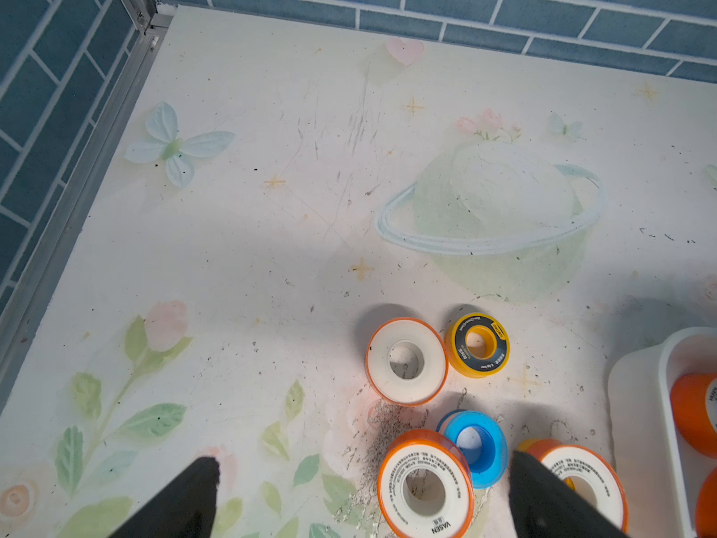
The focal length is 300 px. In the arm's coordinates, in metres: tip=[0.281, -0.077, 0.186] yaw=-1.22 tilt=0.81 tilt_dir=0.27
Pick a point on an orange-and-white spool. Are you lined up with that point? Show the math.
Orange-and-white spool: at (426, 509)
Where the gripper would land if lowered vertically: (344, 423)
Gap right in the image ≈ 0.063 m
Gap up in the image ≈ -0.057 m
Image right, in the arm's axes = (cos(yaw), sin(yaw)) = (cos(-1.22), sin(-1.22)) = (0.344, -0.939)
Image up, in the arm's axes = (-sin(yaw), cos(yaw)) = (0.939, 0.344)
Move = gap right × image right + gap up × image up = 0.063 × (0.344, -0.939) + (-0.057) × (0.939, 0.344) = (-0.032, -0.079) m
New position = tip + move = (0.281, -0.077) + (-0.032, -0.079) = (0.249, -0.156) m
Length of the move = √((-0.032)² + (-0.079)²) = 0.085 m
Lined up (within 0.02 m)? 0.085 ≥ 0.02, so no
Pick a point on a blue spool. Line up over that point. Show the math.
Blue spool: at (489, 458)
Where the gripper would land if lowered vertically: (344, 423)
Gap right in the image ≈ 0.121 m
Gap up in the image ≈ -0.026 m
Image right, in the arm's axes = (cos(yaw), sin(yaw)) = (cos(-1.22), sin(-1.22)) = (0.344, -0.939)
Image up, in the arm's axes = (-sin(yaw), cos(yaw)) = (0.939, 0.344)
Move = gap right × image right + gap up × image up = 0.121 × (0.344, -0.939) + (-0.026) × (0.939, 0.344) = (0.017, -0.123) m
New position = tip + move = (0.281, -0.077) + (0.017, -0.123) = (0.298, -0.200) m
Length of the move = √(0.017² + (-0.123)²) = 0.124 m
Lined up already (within 0.02 m)? 0.124 ≥ 0.02, so no
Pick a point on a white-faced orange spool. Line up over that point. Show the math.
White-faced orange spool: at (573, 462)
Where the gripper would land if lowered vertically: (344, 423)
Gap right in the image ≈ 0.172 m
Gap up in the image ≈ -0.025 m
Image right, in the arm's axes = (cos(yaw), sin(yaw)) = (cos(-1.22), sin(-1.22)) = (0.344, -0.939)
Image up, in the arm's axes = (-sin(yaw), cos(yaw)) = (0.939, 0.344)
Move = gap right × image right + gap up × image up = 0.172 × (0.344, -0.939) + (-0.025) × (0.939, 0.344) = (0.036, -0.170) m
New position = tip + move = (0.281, -0.077) + (0.036, -0.170) = (0.317, -0.247) m
Length of the move = √(0.036² + (-0.170)²) = 0.174 m
Lined up already (within 0.02 m)? 0.174 ≥ 0.02, so no
